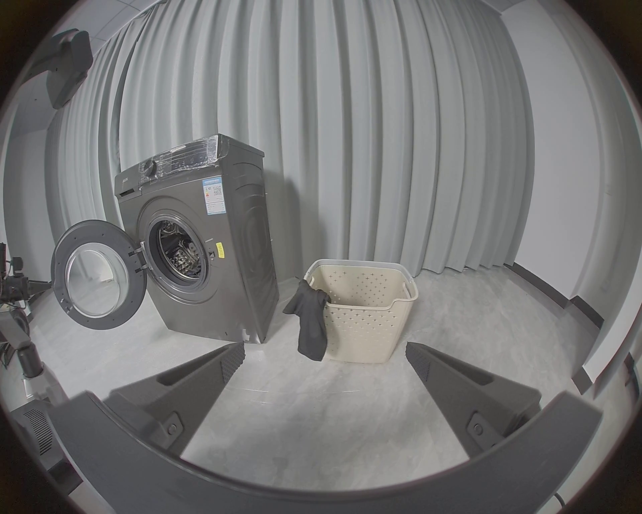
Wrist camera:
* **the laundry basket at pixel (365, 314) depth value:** 21in.
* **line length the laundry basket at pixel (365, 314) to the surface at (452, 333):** 24in.
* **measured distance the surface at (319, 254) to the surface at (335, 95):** 39in.
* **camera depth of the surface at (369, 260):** 47in.
